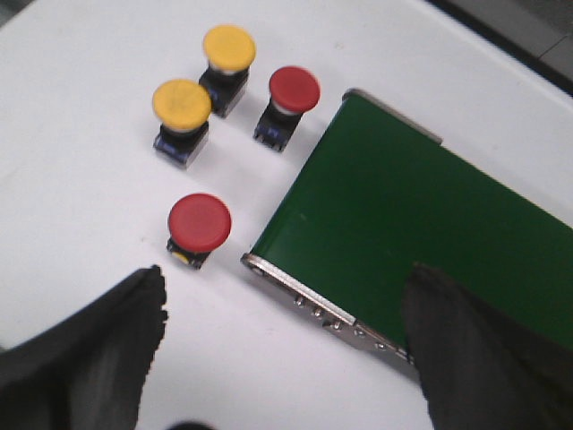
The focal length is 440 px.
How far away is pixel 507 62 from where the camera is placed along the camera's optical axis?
0.48 meters

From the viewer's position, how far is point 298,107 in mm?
312

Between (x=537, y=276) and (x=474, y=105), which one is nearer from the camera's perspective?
(x=537, y=276)

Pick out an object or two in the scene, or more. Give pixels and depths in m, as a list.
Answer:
- green belt (421, 223): 0.311 m

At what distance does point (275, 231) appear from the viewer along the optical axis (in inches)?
11.20

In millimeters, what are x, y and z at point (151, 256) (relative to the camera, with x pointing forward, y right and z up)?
(330, -102, -46)

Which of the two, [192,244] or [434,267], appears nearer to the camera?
[192,244]

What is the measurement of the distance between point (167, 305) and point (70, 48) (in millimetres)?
230

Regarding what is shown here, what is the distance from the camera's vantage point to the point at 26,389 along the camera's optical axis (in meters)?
0.06

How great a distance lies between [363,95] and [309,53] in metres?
0.11

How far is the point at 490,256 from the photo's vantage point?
12.43 inches

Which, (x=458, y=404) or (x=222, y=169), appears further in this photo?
(x=222, y=169)

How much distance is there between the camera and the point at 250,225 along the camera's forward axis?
1.162 ft

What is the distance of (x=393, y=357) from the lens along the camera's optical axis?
1.148ft

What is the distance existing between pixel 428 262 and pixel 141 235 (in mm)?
211

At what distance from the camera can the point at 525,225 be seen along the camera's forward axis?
0.33 meters

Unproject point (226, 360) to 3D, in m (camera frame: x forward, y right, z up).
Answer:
(0.320, -0.044, -0.120)

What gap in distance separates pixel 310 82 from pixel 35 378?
0.931 feet
